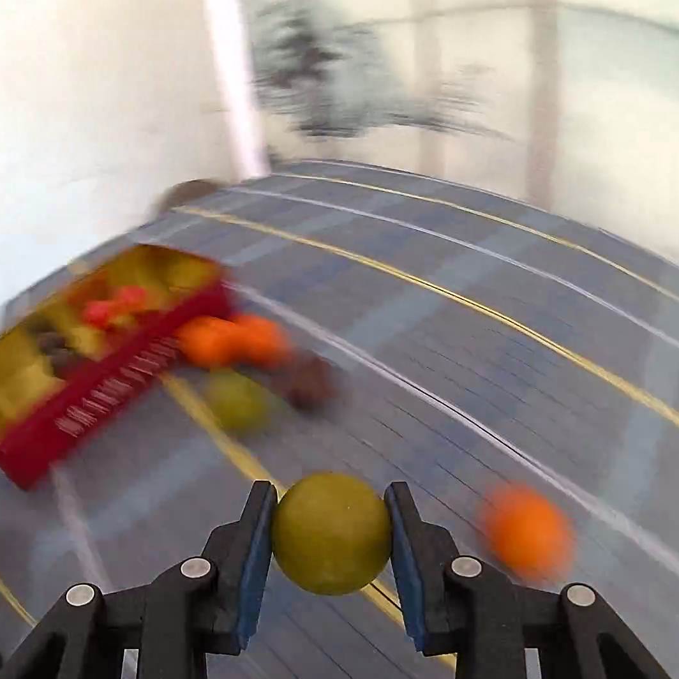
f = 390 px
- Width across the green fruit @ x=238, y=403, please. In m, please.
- About 0.04m across.
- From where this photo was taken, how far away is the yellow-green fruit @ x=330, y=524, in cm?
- The yellow-green fruit @ x=330, y=524 sits about 10cm away.
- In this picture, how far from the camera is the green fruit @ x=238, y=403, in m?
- I'd estimate 0.22m.
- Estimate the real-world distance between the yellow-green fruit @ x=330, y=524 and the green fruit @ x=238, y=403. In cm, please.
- Around 14cm, point to point.
